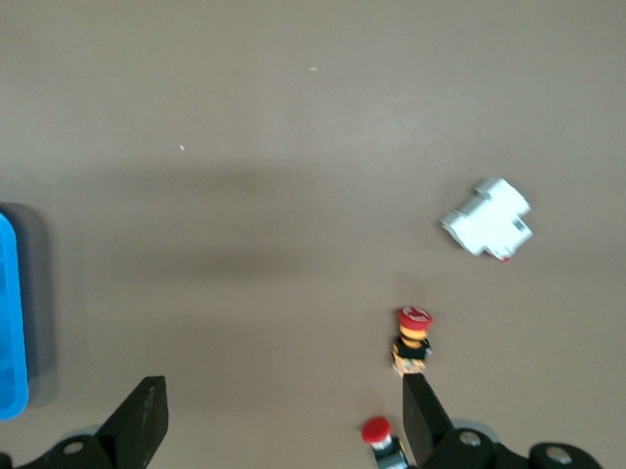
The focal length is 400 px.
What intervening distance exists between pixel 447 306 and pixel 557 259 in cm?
13.7

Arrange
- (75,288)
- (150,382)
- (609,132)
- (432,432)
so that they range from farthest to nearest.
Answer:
1. (75,288)
2. (609,132)
3. (150,382)
4. (432,432)

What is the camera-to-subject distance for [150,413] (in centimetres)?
13.3

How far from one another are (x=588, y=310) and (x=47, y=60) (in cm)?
67.5

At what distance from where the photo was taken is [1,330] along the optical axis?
0.49 metres

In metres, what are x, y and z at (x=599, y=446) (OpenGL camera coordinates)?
(0.368, -0.273, -0.511)

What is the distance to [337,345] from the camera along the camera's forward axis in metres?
0.49

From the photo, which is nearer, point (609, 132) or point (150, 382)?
point (150, 382)

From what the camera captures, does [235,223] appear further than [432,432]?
Yes

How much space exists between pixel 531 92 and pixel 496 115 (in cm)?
4.1

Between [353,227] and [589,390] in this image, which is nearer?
[353,227]

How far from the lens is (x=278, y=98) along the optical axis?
16.98 inches

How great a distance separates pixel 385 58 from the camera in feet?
1.38

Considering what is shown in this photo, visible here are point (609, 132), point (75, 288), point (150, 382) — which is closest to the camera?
point (150, 382)

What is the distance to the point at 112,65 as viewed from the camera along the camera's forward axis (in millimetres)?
427

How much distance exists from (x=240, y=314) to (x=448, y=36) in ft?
1.26

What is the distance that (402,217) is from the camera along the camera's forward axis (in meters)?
0.46

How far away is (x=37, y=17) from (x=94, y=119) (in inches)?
4.53

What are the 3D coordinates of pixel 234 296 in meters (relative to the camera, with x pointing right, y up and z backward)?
(-0.094, -0.074, -0.479)

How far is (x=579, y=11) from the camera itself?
1.336 feet

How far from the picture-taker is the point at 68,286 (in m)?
0.48

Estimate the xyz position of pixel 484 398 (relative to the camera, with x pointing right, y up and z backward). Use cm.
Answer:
(21.5, -20.6, -50.0)

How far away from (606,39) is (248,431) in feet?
1.99
